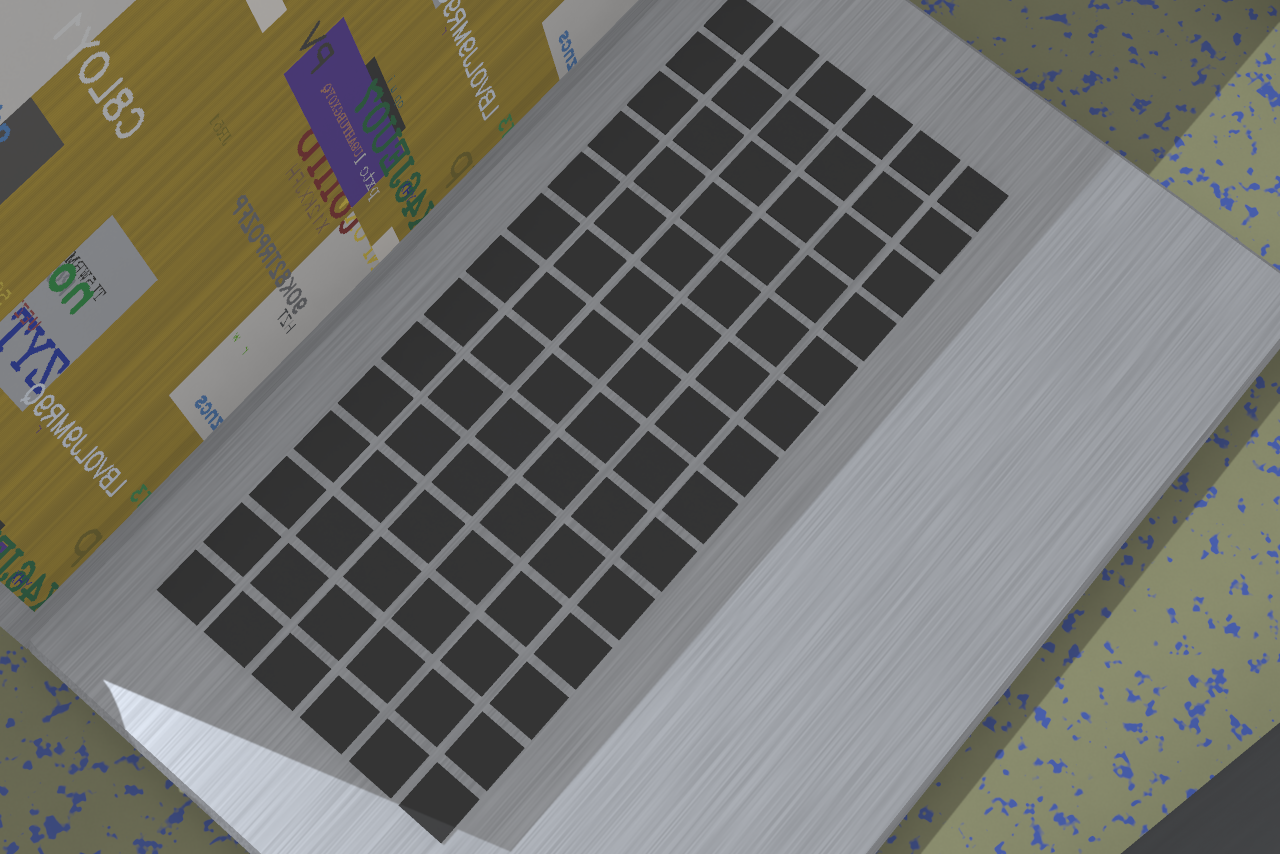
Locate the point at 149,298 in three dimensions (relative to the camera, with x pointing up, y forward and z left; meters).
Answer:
(0.034, 0.524, 0.130)

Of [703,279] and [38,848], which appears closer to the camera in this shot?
[38,848]

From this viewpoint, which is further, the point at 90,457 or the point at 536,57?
the point at 536,57

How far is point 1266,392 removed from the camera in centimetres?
61.1

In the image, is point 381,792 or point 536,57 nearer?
point 381,792

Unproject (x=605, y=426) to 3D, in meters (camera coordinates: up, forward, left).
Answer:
(0.000, 0.590, 0.010)

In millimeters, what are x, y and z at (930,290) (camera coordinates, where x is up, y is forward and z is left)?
(42, 607, -89)

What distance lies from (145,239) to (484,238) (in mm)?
128

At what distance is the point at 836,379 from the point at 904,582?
6.5cm

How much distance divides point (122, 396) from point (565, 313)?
137mm

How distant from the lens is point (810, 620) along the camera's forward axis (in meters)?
0.572

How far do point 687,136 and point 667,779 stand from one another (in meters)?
0.202

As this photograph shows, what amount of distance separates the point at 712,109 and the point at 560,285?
7.8cm

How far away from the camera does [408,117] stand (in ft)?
1.867

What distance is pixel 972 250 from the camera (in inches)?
24.09

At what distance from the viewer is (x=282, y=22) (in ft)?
1.660

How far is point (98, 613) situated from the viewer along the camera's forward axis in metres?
0.569

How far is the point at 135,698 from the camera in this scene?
0.561 metres

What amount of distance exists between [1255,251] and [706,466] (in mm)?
192

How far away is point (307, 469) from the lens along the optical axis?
1.918ft

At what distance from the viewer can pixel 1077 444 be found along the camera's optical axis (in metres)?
0.592
